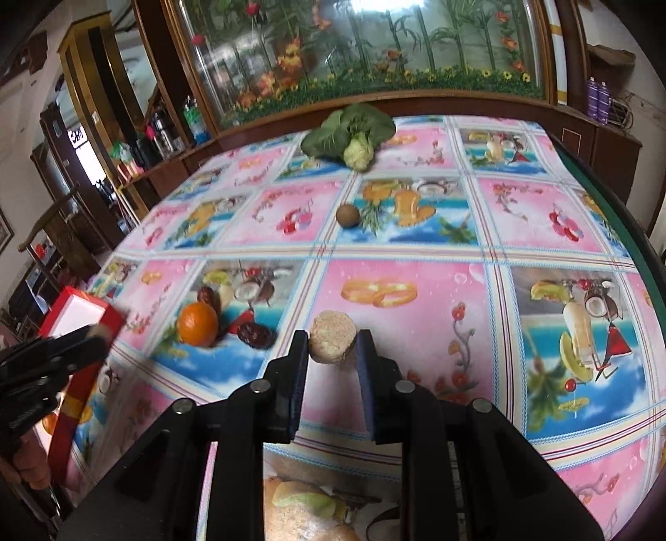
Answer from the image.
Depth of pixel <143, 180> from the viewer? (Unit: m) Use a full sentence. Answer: From where the picture was taken, pixel <143, 180> is about 1.567 m away.
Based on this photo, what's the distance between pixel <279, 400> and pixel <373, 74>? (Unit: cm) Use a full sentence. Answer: The real-world distance between pixel <279, 400> and pixel <373, 74> is approximately 124.3 cm.
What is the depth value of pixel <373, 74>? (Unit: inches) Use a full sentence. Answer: The depth of pixel <373, 74> is 34.4 in.
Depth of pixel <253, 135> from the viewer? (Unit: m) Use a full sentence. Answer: From where the picture was taken, pixel <253, 135> is about 1.144 m away.
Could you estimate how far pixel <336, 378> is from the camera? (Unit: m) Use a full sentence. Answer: From the viewpoint of this photo, pixel <336, 378> is 0.138 m away.
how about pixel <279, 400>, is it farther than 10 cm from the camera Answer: No
